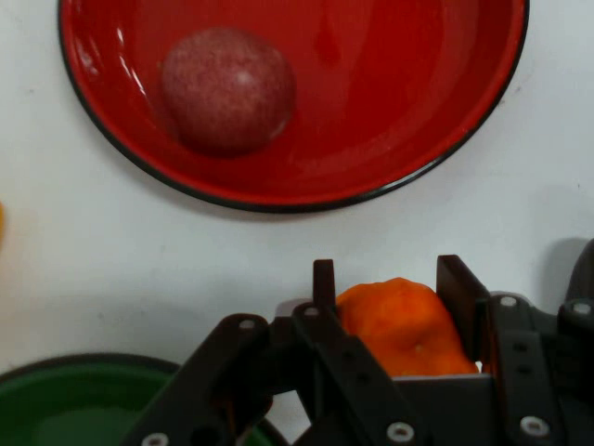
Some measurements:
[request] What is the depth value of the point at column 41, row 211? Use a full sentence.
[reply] The distance from the camera to the point at column 41, row 211 comes out to 291 mm.
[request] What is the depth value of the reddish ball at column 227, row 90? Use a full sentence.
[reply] The distance from the camera to the reddish ball at column 227, row 90 comes out to 248 mm.
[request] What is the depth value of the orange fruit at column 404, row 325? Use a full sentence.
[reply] The distance from the camera to the orange fruit at column 404, row 325 comes out to 167 mm.
